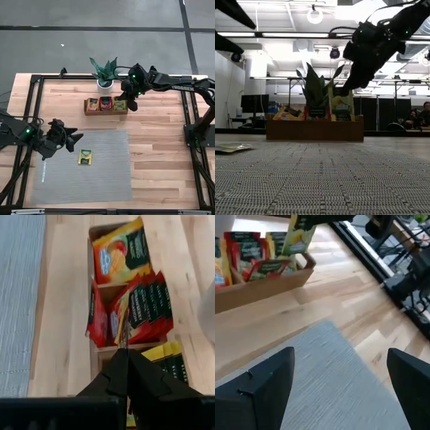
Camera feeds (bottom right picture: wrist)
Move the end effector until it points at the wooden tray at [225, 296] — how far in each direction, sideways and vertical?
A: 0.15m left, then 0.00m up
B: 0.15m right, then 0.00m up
A: 0.15m left, then 0.00m up
